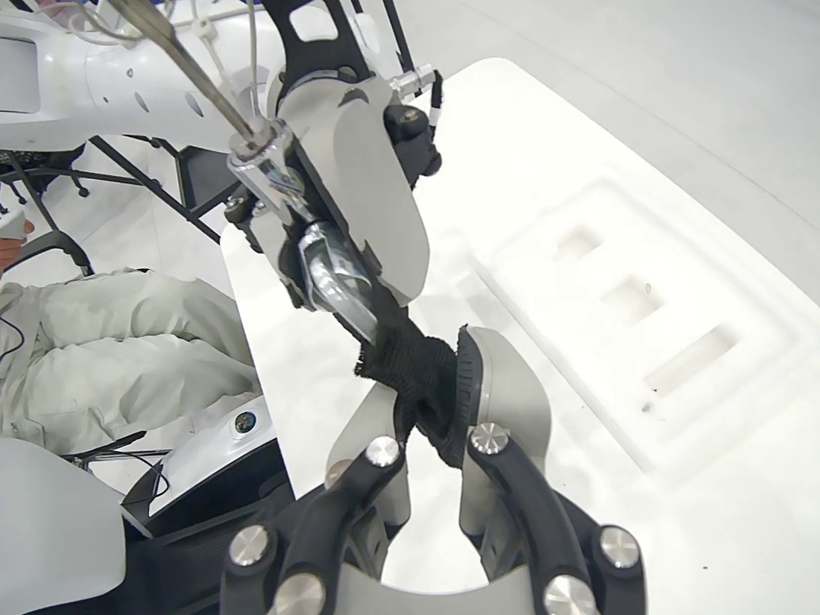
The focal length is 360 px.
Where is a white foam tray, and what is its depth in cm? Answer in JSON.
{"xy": [731, 425], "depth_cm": 33.4}
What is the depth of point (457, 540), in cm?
36.3
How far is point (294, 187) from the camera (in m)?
0.096
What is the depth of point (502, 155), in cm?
50.7
